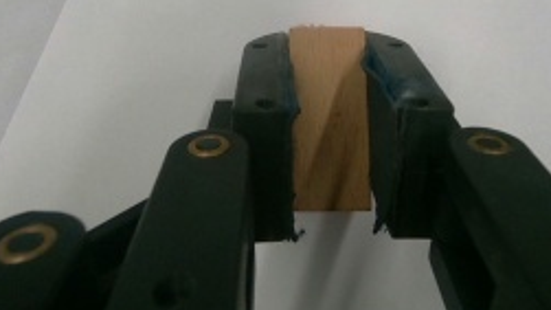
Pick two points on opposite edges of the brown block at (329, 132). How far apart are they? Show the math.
Actual span ≈ 3.9 cm
Edge pixels: (327, 26), (332, 209)
Span in pixels = √((332 - 327)² + (209 - 26)²) = 183 px
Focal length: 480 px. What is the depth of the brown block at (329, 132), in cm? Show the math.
Distance = focal length × actual span / span in pixels = 480 × 3.9 / 183 = 10.2 cm
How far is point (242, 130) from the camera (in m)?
0.081
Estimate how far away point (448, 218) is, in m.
0.081
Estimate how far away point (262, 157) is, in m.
0.082
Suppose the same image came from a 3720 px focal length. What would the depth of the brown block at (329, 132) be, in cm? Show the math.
Distance = focal length × actual span / span in pixels = 3720 × 3.9 / 183 = 79.3 cm
